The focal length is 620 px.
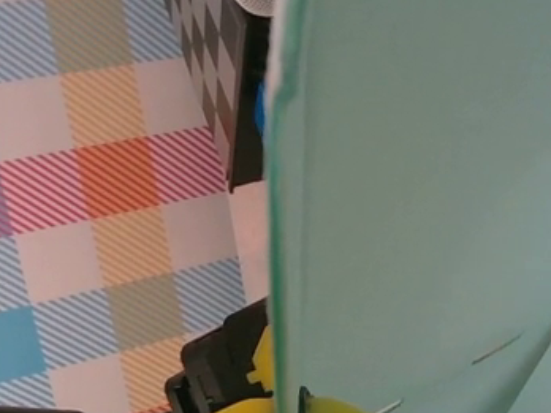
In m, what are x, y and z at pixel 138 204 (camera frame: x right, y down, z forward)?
(-0.169, -0.002, 0.772)

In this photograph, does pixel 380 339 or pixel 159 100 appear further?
pixel 159 100

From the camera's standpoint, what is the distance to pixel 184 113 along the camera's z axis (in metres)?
0.773

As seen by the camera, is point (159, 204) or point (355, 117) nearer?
point (355, 117)

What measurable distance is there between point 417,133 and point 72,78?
700 millimetres

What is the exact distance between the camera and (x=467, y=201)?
0.114 metres

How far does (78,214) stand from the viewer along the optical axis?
0.751 meters

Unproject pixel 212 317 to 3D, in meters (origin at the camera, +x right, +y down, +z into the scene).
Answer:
(-0.082, 0.146, 0.824)

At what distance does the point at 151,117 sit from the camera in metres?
0.761

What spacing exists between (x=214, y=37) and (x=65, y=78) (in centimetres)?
33.0

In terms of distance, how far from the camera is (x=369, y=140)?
8.6 centimetres

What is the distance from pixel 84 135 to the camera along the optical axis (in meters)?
0.740

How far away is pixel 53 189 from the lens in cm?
73.8

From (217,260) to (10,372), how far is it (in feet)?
0.934

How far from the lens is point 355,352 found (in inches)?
4.76

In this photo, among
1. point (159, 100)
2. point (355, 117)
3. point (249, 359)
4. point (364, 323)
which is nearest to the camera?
point (355, 117)

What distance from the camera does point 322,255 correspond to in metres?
0.096

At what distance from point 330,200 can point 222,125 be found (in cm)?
41.8

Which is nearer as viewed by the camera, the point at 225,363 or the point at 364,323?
the point at 364,323

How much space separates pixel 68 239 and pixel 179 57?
0.850ft

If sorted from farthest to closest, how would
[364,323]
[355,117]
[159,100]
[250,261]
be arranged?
[159,100]
[250,261]
[364,323]
[355,117]

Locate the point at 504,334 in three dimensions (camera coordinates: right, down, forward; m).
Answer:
(0.060, 0.034, 0.163)

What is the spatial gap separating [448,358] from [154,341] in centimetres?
69.6
